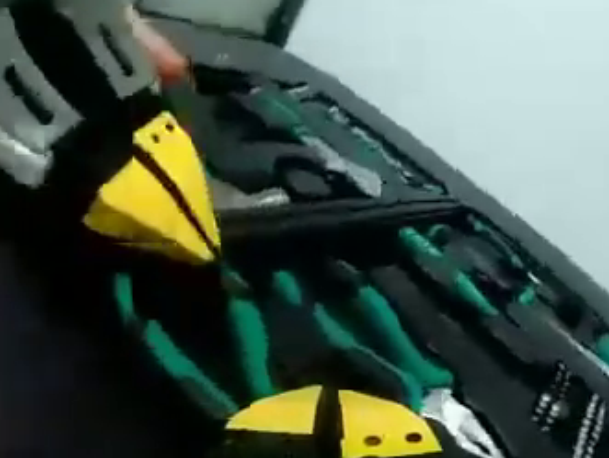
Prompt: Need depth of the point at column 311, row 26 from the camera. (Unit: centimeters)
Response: 91.4 centimetres

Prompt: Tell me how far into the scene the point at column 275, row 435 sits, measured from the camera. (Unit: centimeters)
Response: 8.0 centimetres

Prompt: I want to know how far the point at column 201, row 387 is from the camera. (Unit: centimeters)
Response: 12.7 centimetres

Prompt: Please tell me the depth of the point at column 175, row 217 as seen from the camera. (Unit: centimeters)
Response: 12.9 centimetres

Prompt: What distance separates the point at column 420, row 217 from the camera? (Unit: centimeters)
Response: 32.1 centimetres

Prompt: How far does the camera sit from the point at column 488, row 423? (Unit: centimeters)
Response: 15.7 centimetres

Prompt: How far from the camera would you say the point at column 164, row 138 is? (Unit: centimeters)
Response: 13.4 centimetres

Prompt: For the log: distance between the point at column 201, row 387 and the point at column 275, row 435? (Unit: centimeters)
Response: 5.6 centimetres

